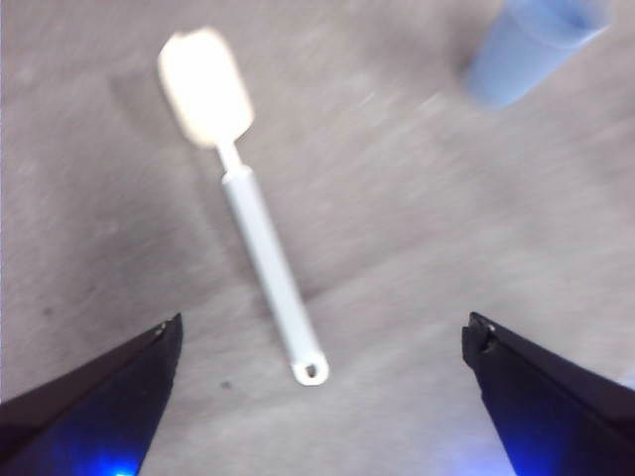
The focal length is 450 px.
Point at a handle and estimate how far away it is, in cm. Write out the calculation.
Location: (310, 364)
Edge pixels: (232, 167), (316, 384)
Apparent span = √((316 − 232)² + (384 − 167)²) = 233 px
True span ≈ 17.2 cm
Distance = focal length × true span ÷ apparent span = 450 × 17.2 ÷ 233 = 33.2 cm
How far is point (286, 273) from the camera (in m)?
0.328
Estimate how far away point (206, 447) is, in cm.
28.4
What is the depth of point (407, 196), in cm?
39.6
